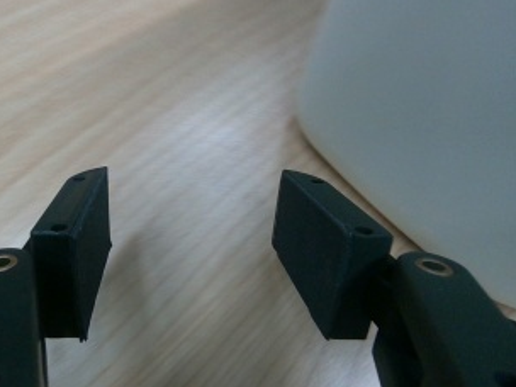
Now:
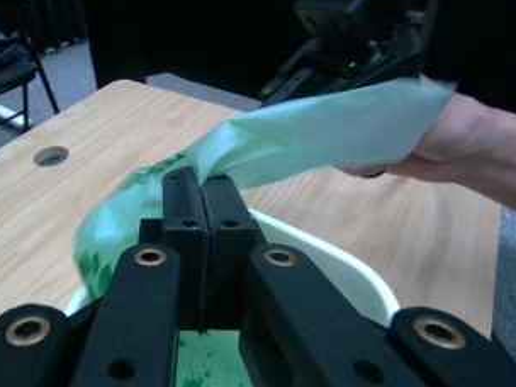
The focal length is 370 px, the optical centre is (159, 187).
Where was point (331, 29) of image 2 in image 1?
out of view
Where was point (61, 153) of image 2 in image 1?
out of view
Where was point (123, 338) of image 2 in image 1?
on the gripper
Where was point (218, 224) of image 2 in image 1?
on the gripper
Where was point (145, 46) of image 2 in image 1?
out of view
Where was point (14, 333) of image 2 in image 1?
on the gripper
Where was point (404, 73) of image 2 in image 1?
out of view
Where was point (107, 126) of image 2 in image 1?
out of view
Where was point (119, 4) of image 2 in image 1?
out of view
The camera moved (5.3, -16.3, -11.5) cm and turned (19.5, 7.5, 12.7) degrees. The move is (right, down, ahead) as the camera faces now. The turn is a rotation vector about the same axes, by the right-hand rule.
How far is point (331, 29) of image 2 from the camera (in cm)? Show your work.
In image 1: out of view, so can't triangulate
Depth ≈ 21.7 cm
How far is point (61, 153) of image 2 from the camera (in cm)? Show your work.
In image 1: out of view, so can't triangulate
Depth ≈ 53.3 cm
